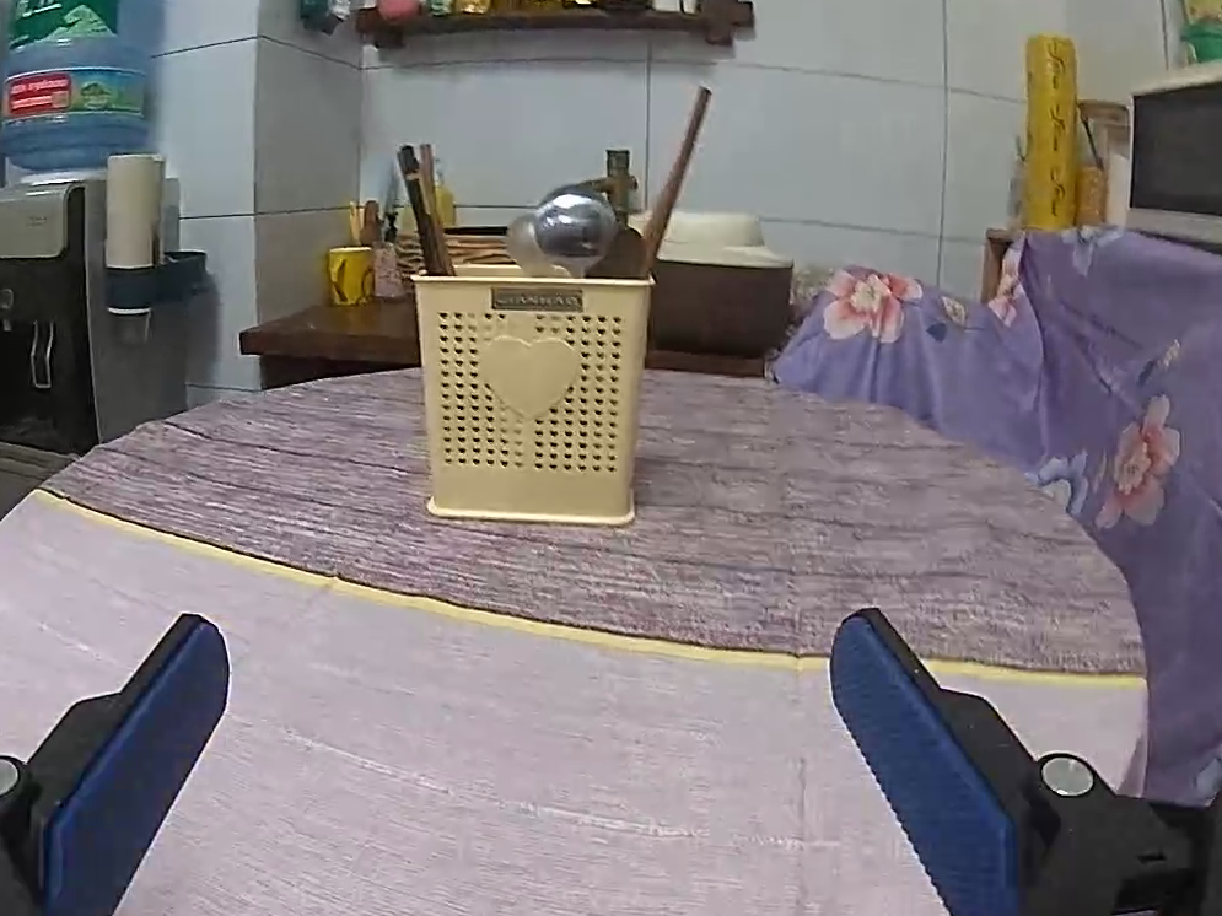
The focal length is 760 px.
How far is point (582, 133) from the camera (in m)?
1.413
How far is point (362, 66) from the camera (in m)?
1.462
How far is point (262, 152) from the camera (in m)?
1.156
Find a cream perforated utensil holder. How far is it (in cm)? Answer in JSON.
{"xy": [529, 361], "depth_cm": 45.2}
